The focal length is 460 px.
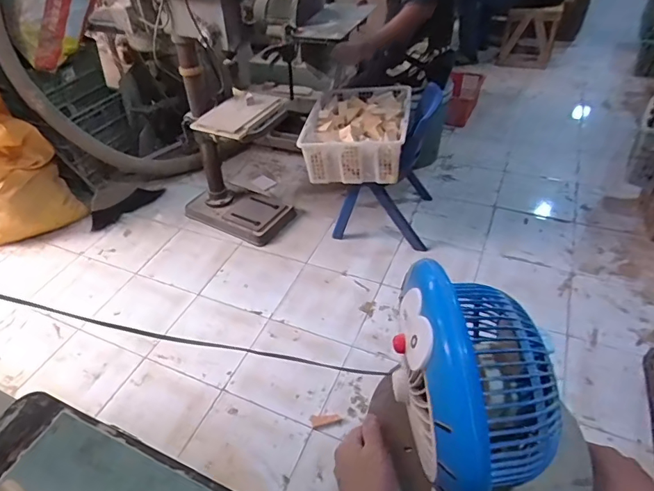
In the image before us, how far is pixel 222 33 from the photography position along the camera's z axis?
1.455m

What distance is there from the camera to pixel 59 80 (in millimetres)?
1977

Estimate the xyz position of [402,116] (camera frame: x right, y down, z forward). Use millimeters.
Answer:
(260, -455, 1641)

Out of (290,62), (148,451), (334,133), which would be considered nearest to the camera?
(148,451)

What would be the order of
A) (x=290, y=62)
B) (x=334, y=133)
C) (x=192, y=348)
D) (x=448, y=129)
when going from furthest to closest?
(x=448, y=129), (x=290, y=62), (x=334, y=133), (x=192, y=348)

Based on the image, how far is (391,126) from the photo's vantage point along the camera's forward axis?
1.574 metres

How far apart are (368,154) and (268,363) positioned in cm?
74.3

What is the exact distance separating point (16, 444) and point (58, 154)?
1.842 meters

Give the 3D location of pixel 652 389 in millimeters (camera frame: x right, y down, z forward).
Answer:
(886, 392, 1327)

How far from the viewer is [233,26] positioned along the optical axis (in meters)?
1.437

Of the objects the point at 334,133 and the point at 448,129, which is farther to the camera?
the point at 448,129

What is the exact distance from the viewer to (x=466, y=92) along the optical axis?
2499mm

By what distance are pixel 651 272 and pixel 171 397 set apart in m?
1.636

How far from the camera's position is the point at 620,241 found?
177.4 cm

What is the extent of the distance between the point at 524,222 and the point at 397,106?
2.277 ft

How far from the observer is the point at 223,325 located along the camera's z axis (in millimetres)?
1541

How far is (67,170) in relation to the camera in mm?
2064

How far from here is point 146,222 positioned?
202.6 centimetres

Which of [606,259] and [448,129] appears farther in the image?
[448,129]

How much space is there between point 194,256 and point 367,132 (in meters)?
0.823

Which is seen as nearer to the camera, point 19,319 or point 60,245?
point 19,319

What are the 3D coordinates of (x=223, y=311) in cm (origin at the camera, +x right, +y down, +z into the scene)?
(-36.6, 23.3, 158.5)

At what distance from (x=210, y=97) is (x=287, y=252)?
675 millimetres
